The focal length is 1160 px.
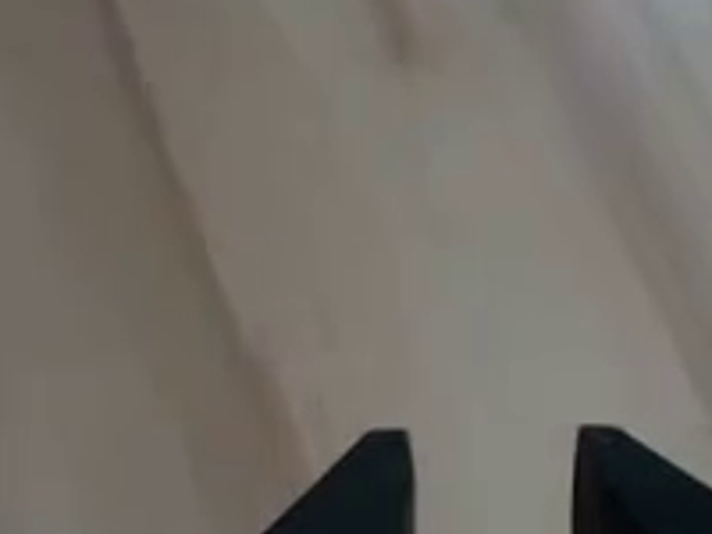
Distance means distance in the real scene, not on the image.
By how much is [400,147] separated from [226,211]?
5.4 cm

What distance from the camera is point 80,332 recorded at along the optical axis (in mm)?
255

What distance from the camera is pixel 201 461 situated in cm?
25.0

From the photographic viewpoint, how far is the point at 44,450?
24.0 centimetres

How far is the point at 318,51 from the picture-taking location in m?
0.314

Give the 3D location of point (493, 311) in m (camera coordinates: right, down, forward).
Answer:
(0.035, 0.011, 0.292)

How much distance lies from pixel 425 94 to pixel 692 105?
9.0 cm

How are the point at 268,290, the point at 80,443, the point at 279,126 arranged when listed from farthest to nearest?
the point at 279,126, the point at 268,290, the point at 80,443

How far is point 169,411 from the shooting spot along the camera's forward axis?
9.94 inches

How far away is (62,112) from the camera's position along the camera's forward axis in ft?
0.918

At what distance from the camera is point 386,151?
1.004 ft

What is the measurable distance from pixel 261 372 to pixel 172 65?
3.36 inches

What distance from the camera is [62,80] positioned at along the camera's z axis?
0.932 feet

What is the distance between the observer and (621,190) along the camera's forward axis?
1.069ft

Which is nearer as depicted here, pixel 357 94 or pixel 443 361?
pixel 443 361

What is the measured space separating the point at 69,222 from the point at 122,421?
0.162ft

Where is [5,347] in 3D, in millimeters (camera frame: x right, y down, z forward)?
(-74, 17, 248)

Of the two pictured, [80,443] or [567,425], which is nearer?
[80,443]

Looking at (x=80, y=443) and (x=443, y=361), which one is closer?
(x=80, y=443)

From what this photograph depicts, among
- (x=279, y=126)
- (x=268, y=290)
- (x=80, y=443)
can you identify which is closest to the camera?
(x=80, y=443)

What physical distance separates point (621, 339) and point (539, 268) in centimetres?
2.8

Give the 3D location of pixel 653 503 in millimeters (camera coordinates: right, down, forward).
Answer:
(22, 17, 85)

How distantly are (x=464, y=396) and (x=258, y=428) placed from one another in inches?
2.05
